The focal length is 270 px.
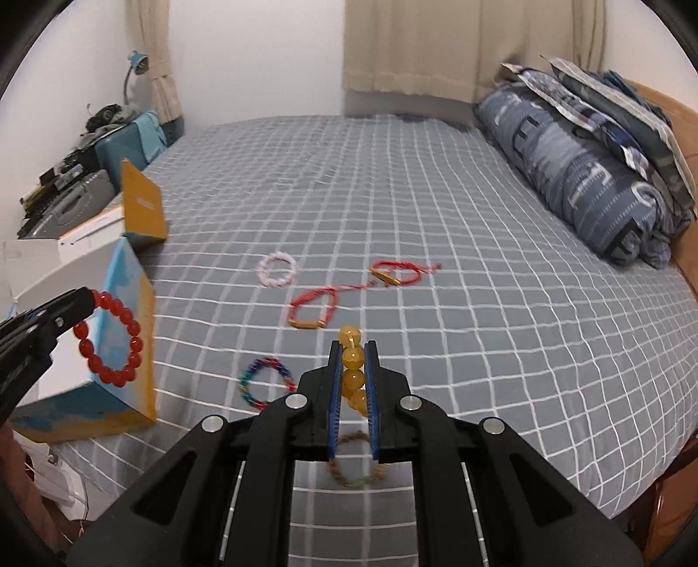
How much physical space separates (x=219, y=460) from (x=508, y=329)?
363 millimetres

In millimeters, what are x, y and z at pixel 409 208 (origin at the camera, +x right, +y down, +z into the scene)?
(117, -164, 558)

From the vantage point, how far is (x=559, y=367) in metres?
0.271

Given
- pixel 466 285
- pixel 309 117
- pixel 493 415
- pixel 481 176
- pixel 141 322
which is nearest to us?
pixel 493 415

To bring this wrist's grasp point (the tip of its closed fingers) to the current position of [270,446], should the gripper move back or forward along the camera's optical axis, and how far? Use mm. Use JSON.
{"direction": "back", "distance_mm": 75}

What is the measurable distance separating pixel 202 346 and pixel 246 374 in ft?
0.255

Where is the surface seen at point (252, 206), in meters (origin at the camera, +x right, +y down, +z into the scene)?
(-0.232, -0.175, 0.559)

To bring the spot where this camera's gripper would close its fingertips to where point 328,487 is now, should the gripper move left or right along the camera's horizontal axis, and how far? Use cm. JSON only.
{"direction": "left", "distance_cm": 2.6}

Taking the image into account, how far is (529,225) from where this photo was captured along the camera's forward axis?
528mm

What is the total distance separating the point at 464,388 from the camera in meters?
0.265

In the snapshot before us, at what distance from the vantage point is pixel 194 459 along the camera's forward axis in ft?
0.157

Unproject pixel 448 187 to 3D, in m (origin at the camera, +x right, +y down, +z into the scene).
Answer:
(0.245, -0.256, 0.650)

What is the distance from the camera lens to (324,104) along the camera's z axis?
982mm

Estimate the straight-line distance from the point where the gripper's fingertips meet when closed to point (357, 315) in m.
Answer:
0.209

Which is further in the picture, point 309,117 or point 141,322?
point 309,117

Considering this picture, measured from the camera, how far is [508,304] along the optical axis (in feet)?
1.145

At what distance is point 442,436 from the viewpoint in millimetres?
58

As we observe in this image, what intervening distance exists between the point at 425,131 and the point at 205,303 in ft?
3.174

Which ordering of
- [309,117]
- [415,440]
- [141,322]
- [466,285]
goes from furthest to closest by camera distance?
1. [309,117]
2. [466,285]
3. [141,322]
4. [415,440]

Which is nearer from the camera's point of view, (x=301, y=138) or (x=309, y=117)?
(x=301, y=138)

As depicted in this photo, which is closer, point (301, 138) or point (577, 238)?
point (577, 238)

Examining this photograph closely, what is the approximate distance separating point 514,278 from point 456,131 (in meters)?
0.832

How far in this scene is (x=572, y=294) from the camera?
0.354m

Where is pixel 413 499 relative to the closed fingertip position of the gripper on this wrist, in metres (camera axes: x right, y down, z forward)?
(0.051, 0.157, 0.051)

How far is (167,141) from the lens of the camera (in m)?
0.947

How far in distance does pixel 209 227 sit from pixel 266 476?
0.561 meters

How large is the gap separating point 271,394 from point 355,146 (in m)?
0.825
